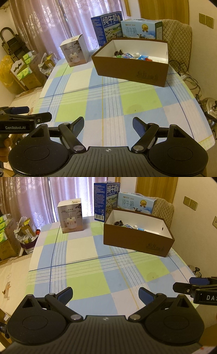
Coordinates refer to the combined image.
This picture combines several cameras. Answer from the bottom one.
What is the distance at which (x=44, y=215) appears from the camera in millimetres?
1270

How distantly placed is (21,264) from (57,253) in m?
0.658

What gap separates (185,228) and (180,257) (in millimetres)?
571

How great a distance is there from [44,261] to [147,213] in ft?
2.312

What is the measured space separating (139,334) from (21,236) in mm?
1286

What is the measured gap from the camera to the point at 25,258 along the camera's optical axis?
791 mm

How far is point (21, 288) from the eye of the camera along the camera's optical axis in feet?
1.894

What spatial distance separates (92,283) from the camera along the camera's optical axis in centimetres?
36.5

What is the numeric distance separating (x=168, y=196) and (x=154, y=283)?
96.7 cm

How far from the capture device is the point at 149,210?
588mm

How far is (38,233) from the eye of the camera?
0.979 meters

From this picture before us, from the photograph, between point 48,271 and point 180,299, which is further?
point 48,271

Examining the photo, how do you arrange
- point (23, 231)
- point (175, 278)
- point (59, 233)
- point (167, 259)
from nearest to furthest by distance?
point (175, 278) → point (167, 259) → point (59, 233) → point (23, 231)

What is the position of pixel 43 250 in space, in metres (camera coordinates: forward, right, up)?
(0.467, -0.336, 0.068)

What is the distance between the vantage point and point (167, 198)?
748 millimetres

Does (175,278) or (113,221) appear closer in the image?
(175,278)

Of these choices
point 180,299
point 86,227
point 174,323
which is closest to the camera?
point 174,323

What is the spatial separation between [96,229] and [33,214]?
1334 mm

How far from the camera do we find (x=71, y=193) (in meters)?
1.172

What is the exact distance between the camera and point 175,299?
0.237ft

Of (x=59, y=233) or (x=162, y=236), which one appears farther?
(x=59, y=233)

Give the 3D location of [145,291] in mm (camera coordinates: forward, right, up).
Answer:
(111, 47, -33)

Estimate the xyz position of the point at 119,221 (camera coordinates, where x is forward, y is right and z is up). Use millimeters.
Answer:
(637, 91, 284)
